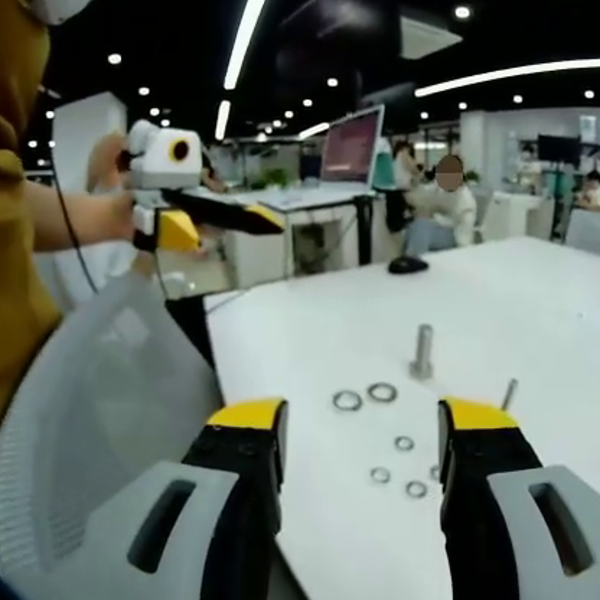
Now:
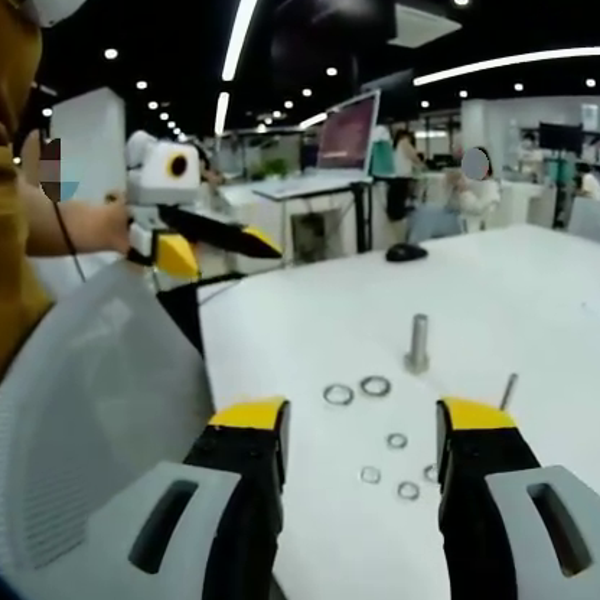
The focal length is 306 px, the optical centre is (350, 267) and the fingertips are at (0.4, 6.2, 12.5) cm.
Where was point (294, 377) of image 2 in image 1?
[301, 384]
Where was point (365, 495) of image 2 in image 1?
[374, 495]
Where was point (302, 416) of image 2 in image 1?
[308, 419]
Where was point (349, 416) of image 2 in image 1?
[358, 420]
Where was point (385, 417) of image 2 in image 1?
[393, 421]
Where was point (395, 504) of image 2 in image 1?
[403, 503]
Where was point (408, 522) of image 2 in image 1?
[415, 522]
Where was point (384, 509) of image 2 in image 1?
[391, 509]
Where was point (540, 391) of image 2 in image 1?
[538, 399]
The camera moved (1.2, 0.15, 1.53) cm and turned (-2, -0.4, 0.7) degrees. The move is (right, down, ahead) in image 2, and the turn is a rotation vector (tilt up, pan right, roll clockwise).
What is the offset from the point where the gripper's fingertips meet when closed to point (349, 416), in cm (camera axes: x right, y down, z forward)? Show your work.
Match in image 1: (358, 420)
Lens distortion: too large to triangulate
Estimated depth: about 27.0 cm
Right of the camera: about -0.1 cm
Down from the camera: about 14.3 cm
From the fingertips = (right, down, depth) - fingertips = (-0.1, 14.3, 27.0) - (0.4, 6.2, 12.5) = (-0.5, 8.1, 14.5) cm
If I closed now, would that point be between the fingertips? no
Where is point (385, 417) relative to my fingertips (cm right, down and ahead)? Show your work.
Match in image 1: (393, 421)
Lens distortion: too large to triangulate
Estimated depth: about 26.6 cm
Right of the camera: about 3.3 cm
Down from the camera: about 14.4 cm
From the fingertips = (right, down, depth) - fingertips = (3.3, 14.4, 26.6) - (0.4, 6.2, 12.5) = (2.9, 8.2, 14.1) cm
If I closed now, would that point be between the fingertips? no
